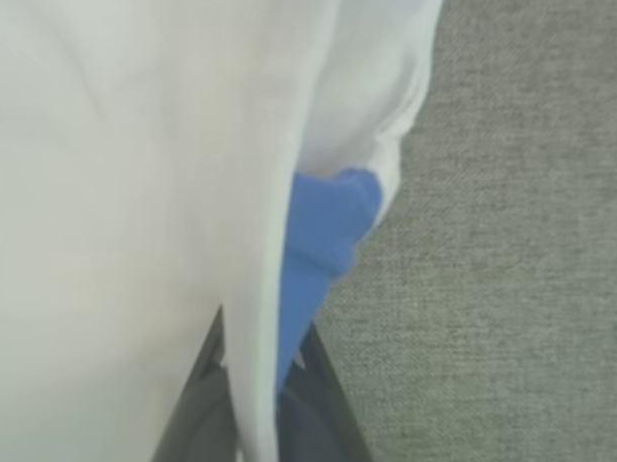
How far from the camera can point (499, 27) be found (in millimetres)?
103

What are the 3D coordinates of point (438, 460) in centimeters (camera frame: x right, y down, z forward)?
(2.8, 4.9, 10.7)

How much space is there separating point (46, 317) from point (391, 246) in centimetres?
7.6

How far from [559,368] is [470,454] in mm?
26

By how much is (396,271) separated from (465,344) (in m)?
0.021

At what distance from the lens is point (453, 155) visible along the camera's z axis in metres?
0.104

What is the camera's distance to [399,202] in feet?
0.339

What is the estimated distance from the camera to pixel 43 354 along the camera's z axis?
0.102 m

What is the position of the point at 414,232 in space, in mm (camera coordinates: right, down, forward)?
(21, 0, 104)

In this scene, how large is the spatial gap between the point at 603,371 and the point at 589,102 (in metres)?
0.055

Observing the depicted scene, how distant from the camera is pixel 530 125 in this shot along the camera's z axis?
10.5 centimetres

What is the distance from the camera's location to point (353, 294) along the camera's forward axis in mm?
104

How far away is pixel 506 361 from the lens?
0.107 metres

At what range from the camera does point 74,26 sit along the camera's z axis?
0.327 ft

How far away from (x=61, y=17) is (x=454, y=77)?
0.081 metres

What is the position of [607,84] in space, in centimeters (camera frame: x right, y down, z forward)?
(5.8, -2.9, 10.5)

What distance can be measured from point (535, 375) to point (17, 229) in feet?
0.375

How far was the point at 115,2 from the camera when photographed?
0.100 m
